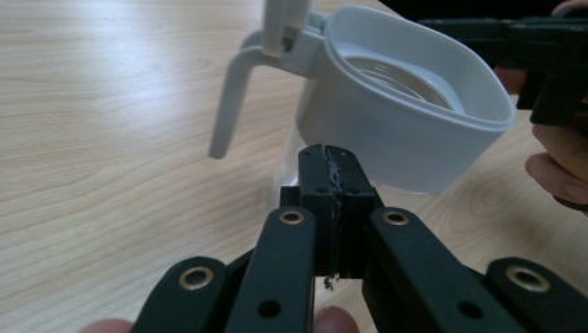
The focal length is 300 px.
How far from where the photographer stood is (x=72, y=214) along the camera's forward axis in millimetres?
145

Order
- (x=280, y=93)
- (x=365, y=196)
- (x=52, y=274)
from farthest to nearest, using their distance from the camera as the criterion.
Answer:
(x=280, y=93) > (x=52, y=274) > (x=365, y=196)

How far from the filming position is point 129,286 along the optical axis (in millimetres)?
131

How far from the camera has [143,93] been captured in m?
0.214

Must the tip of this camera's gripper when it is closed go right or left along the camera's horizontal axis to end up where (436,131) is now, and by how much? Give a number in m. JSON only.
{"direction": "right", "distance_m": 0.039}

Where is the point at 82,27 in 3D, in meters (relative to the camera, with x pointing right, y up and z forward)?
(-0.175, 0.116, 0.247)

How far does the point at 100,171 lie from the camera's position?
16.5 centimetres

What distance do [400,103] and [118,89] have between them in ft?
0.656

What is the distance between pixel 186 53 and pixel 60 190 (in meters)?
0.159

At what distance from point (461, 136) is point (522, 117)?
35.2 centimetres

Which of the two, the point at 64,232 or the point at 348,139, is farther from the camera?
the point at 64,232

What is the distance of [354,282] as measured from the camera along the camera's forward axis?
162mm

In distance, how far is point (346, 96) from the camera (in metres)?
0.105

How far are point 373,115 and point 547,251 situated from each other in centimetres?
21.1

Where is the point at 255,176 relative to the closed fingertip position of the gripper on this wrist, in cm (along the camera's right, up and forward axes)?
(-3.4, 0.1, 7.8)

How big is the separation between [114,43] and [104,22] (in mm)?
34

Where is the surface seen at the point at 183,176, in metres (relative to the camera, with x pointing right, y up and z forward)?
(-0.065, -0.006, 0.177)

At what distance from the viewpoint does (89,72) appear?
0.213 meters

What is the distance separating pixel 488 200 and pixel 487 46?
14.3cm

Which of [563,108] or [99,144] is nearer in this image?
[563,108]

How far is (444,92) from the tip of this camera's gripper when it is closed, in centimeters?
7.8

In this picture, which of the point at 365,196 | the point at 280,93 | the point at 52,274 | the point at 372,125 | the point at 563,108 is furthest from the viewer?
the point at 280,93

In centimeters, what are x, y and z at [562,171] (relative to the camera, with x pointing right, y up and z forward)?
(15.5, -0.3, 17.3)

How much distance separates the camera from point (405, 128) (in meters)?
0.103

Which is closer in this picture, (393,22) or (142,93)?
(393,22)

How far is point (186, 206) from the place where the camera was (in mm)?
165

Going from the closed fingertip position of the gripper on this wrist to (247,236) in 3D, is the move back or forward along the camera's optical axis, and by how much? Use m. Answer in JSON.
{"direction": "forward", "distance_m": 0.049}
